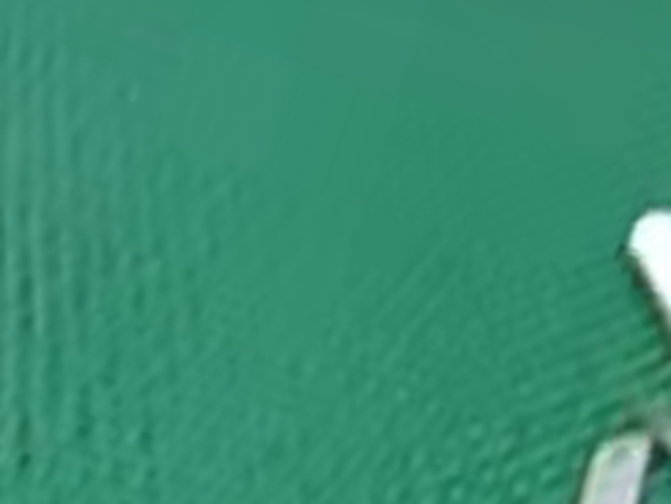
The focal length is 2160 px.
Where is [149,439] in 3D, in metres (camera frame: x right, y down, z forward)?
(-0.062, 0.062, 0.712)

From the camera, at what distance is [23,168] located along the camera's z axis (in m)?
0.863

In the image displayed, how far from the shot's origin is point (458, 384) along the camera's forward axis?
74.3 cm

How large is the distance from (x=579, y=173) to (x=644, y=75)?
9.2 centimetres

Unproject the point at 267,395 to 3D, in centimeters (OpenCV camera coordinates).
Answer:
(-2.3, 4.9, 73.7)

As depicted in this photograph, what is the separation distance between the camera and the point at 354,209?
0.846 meters

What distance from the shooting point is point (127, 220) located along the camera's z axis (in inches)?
32.77

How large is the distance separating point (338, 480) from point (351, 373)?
0.060m

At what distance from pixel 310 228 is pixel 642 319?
13.7 centimetres

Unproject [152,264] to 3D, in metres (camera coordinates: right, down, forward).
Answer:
(-0.068, 0.005, 0.804)

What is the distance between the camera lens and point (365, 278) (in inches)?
31.47

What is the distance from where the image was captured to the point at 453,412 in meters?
0.729

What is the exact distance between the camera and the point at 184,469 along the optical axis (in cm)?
69.9

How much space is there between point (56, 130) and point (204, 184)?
2.94 inches

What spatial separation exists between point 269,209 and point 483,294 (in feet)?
0.335

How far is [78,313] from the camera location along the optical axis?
771 mm

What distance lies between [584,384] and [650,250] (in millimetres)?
75

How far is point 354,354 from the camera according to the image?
758 mm
